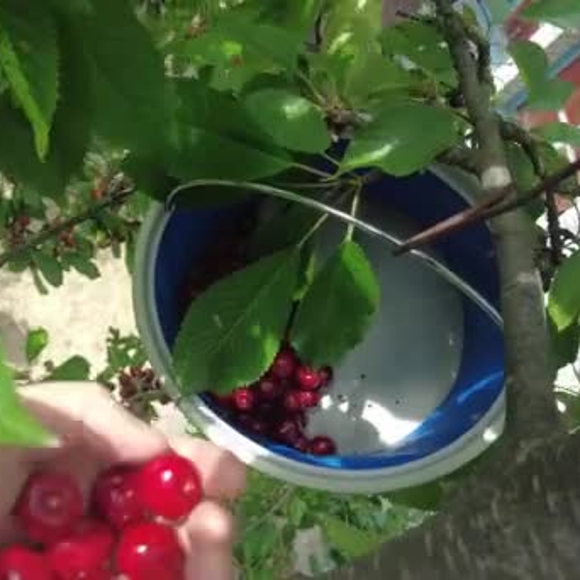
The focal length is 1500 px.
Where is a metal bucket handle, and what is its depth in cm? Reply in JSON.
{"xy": [358, 224], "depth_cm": 97.7}
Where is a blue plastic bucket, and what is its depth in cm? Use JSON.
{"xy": [392, 368], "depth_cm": 115.9}
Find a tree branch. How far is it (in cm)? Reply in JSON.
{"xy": [48, 234], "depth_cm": 122.9}
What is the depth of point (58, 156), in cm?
88.7
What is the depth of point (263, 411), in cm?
114.0
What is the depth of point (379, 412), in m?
1.154
